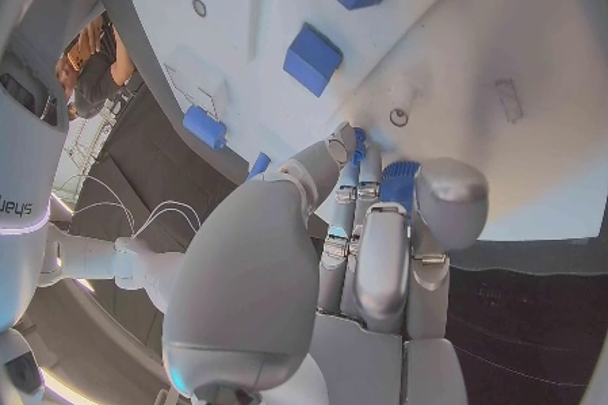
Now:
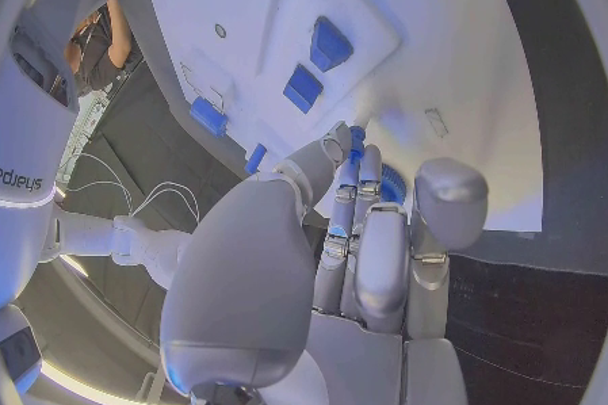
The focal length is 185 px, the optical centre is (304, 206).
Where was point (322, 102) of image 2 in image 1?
[341, 80]
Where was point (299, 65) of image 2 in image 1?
[306, 25]
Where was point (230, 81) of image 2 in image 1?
[221, 78]
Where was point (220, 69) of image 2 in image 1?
[207, 64]
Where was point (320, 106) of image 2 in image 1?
[337, 87]
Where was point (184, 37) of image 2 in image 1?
[166, 32]
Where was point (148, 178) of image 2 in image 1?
[155, 197]
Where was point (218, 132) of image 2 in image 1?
[216, 143]
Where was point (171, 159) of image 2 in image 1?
[178, 177]
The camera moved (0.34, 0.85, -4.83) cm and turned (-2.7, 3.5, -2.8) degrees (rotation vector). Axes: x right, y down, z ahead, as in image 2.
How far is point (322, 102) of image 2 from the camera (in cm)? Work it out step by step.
Match in image 1: (341, 80)
Lens distortion: too large to triangulate
Depth by eye ≈ 13.5 cm
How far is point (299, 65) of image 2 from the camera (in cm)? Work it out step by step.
Match in image 1: (306, 25)
Lens distortion: too large to triangulate
Depth by eye ≈ 11.6 cm
